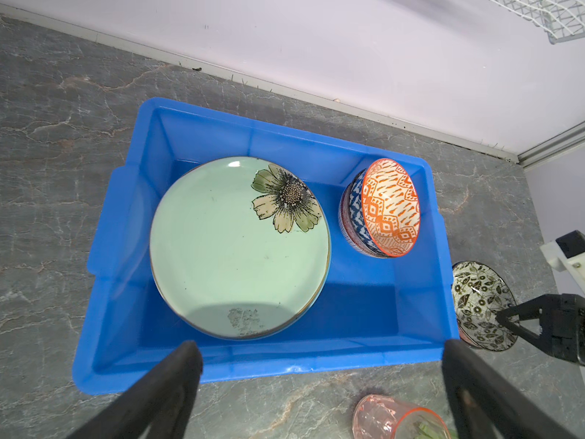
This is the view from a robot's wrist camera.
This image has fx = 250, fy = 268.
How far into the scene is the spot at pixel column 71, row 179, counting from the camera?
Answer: 12.5 inches
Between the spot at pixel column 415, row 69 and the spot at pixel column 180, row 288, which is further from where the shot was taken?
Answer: the spot at pixel column 415, row 69
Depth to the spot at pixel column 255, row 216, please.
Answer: 12.6 inches
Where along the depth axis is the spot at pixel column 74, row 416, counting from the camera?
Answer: 10.3 inches
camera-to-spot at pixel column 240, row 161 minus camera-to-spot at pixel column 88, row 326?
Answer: 4.7 inches
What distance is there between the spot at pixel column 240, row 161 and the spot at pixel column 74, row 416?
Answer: 11.4 inches
